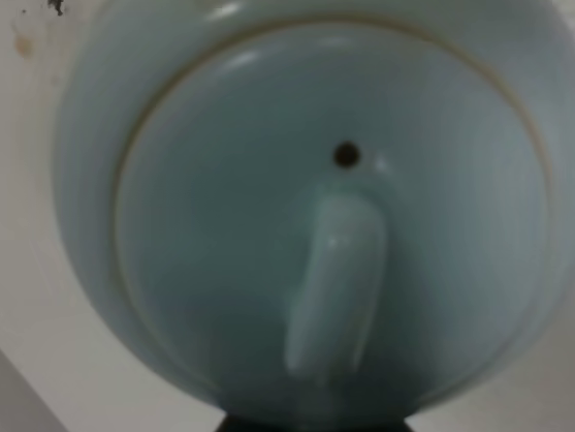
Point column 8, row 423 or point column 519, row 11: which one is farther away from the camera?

Point column 8, row 423.

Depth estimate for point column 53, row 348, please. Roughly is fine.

Somewhere near 0.37 metres.

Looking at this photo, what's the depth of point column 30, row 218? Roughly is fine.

Approximately 0.31 metres.

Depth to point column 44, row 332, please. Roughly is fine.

I'd estimate 0.36 metres.

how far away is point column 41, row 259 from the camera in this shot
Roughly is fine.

I'd estimate 0.33 metres.

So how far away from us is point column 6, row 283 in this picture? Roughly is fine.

0.35 metres, roughly.

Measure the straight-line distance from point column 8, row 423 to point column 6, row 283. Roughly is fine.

It comes to 0.12 metres.

